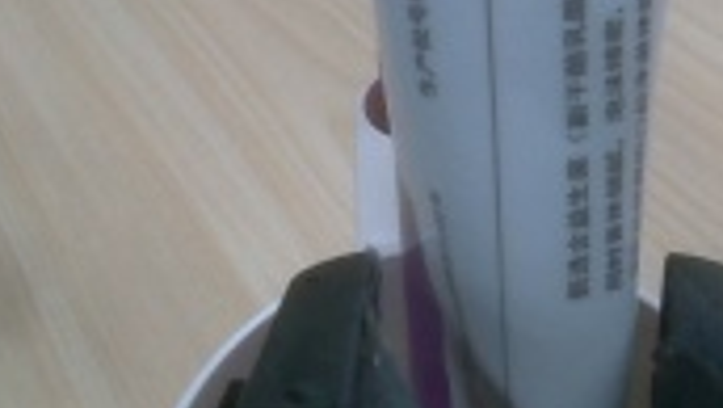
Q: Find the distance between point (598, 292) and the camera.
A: 7.9 centimeters
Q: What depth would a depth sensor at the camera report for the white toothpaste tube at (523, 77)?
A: 7.2 centimeters
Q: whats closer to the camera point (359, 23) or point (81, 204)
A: Point (81, 204)
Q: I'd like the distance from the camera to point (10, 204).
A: 29.0 centimeters
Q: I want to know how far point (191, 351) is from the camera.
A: 24.4 centimeters
